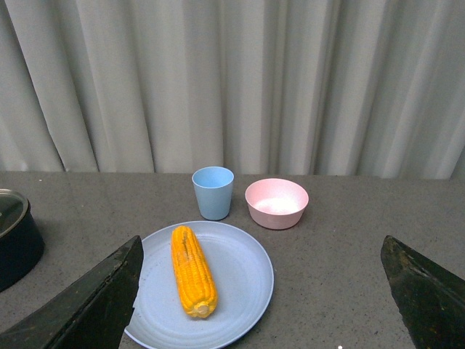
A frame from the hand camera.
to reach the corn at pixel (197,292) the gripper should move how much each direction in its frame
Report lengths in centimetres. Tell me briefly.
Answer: Approximately 5.2 centimetres left, 23.2 centimetres down and 16.2 centimetres forward.
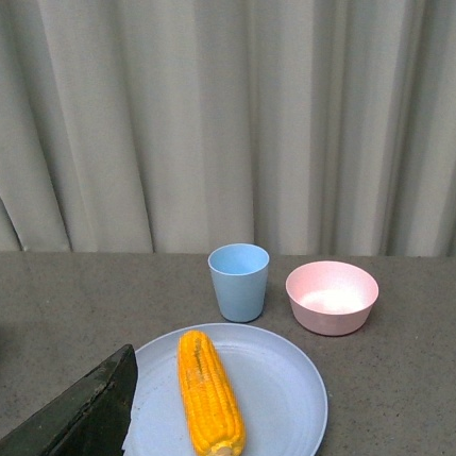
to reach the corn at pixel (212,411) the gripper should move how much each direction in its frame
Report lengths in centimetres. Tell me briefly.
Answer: Approximately 5.8 centimetres left, 23.1 centimetres down and 17.8 centimetres forward.
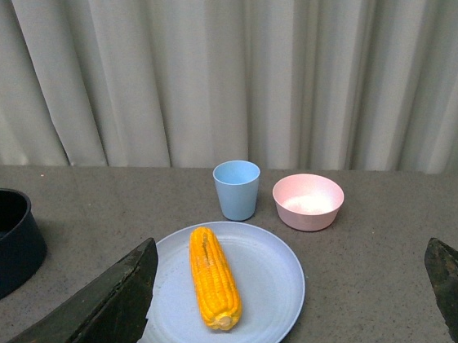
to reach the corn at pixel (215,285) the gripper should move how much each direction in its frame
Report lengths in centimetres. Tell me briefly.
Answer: Approximately 5.8 centimetres left, 22.9 centimetres down and 18.3 centimetres forward.
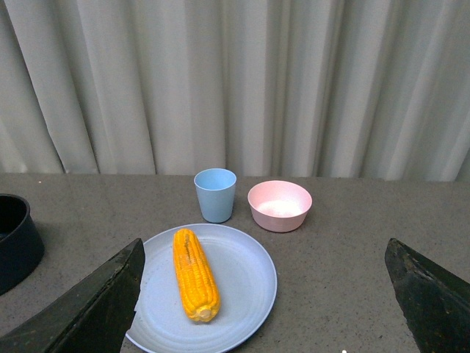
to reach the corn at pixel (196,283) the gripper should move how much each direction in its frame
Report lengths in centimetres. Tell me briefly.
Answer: Approximately 5.8 centimetres left, 23.1 centimetres down and 18.0 centimetres forward.
